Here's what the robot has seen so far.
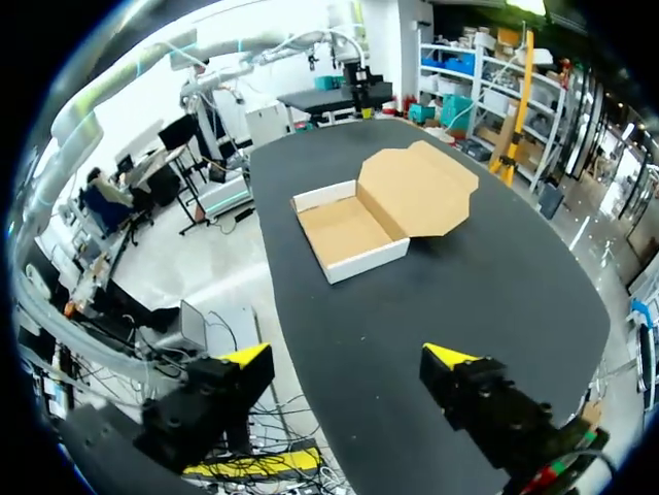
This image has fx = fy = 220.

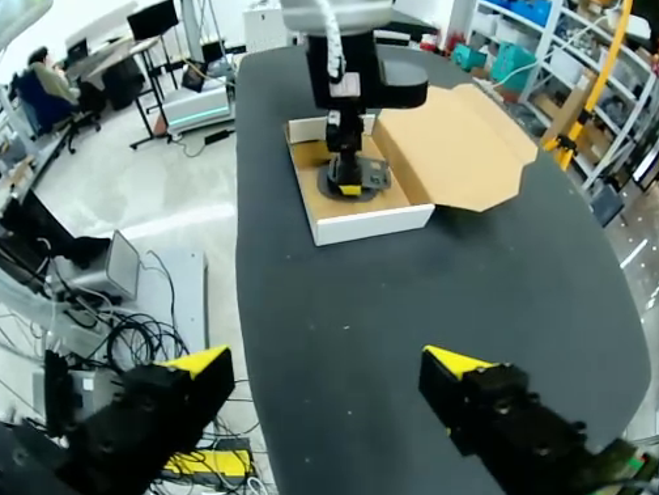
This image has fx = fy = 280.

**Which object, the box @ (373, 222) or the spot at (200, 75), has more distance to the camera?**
The spot at (200, 75).

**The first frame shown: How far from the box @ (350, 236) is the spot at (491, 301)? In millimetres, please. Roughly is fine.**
282 millimeters.

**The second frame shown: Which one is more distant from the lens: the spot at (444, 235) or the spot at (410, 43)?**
The spot at (410, 43).

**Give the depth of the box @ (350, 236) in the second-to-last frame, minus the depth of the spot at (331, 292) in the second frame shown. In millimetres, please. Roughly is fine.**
114 millimeters.

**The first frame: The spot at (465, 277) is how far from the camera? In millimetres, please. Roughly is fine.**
330 millimeters.

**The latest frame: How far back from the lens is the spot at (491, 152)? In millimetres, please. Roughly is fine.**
303 millimeters.

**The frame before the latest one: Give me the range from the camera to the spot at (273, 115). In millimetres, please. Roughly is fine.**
2204 millimeters.

